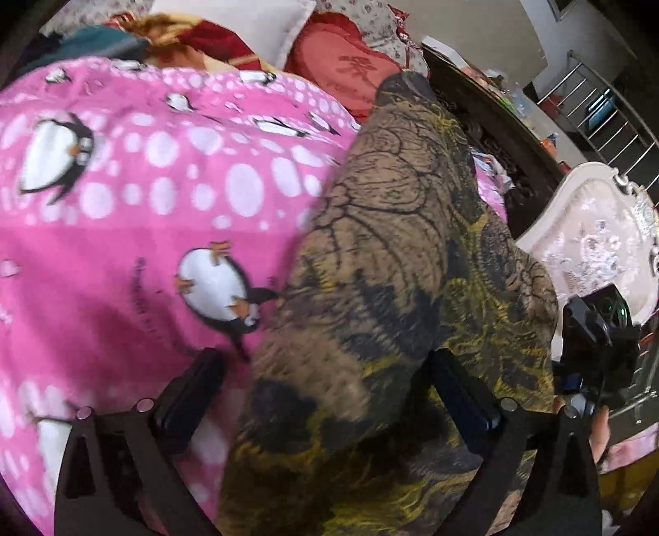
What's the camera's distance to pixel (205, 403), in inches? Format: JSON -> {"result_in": 3.1}
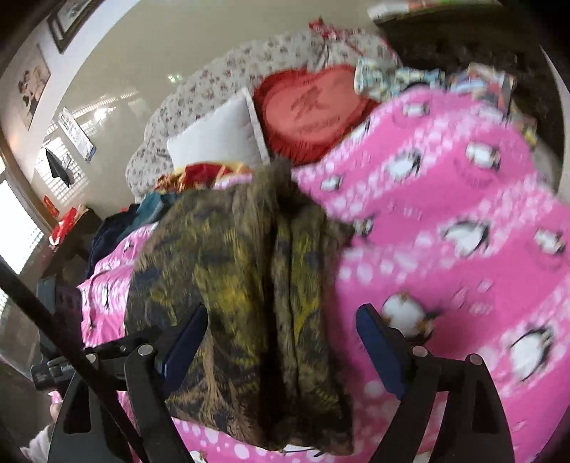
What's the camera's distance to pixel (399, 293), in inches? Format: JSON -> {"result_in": 5.6}
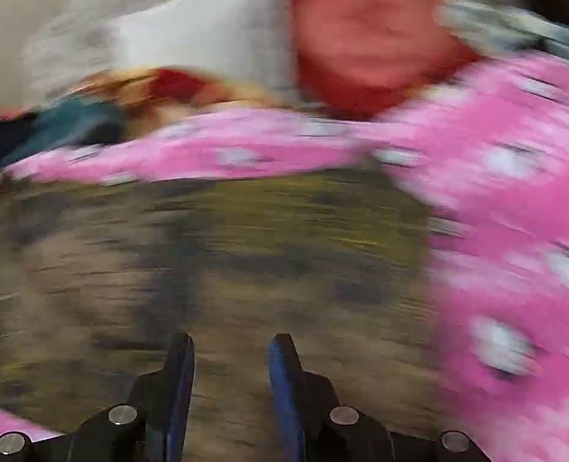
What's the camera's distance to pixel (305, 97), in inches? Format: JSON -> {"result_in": 28.3}
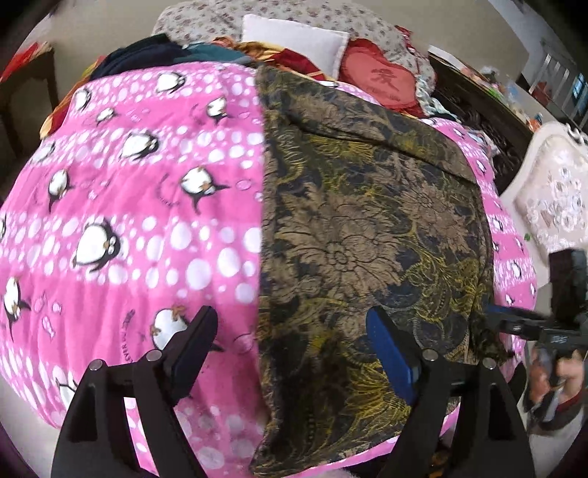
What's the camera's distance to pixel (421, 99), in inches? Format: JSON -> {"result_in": 26.4}
